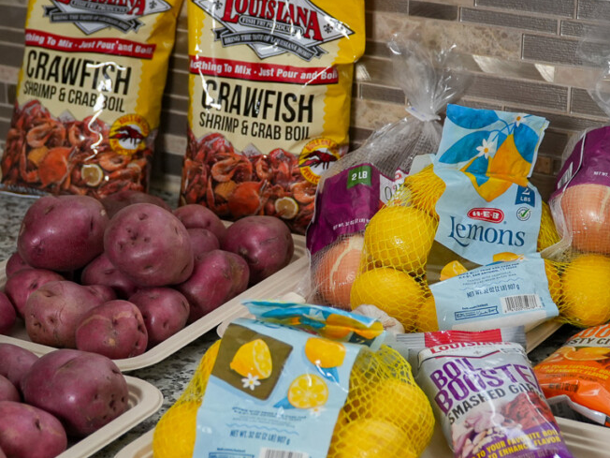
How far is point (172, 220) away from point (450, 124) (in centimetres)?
35

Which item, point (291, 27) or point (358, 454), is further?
point (291, 27)

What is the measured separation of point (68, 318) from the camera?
115 centimetres

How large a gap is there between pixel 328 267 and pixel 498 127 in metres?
0.26

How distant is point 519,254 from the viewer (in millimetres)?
1199

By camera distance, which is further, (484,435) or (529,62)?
(529,62)

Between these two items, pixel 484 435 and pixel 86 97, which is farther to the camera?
pixel 86 97

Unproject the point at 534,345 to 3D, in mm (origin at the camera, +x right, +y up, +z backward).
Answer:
(258, -130, -1180)

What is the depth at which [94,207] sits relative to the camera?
4.13 feet

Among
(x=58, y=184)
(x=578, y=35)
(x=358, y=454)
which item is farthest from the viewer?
(x=58, y=184)

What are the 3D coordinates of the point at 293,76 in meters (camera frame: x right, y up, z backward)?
(-0.02, 0.21, -1.46)

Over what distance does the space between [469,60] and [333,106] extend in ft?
0.64

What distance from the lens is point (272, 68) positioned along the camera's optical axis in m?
1.47

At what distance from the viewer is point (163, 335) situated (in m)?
1.17

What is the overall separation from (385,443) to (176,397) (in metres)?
0.30

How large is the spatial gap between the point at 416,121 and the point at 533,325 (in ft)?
1.19

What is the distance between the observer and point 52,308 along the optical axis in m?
1.15

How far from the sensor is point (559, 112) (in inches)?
54.5

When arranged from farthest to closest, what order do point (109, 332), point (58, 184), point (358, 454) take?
1. point (58, 184)
2. point (109, 332)
3. point (358, 454)

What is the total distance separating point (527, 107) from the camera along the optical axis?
140 cm

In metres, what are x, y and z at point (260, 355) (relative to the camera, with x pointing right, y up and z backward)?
(-0.04, -0.11, -0.90)

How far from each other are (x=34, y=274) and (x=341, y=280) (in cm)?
36

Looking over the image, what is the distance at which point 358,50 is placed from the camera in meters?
1.45
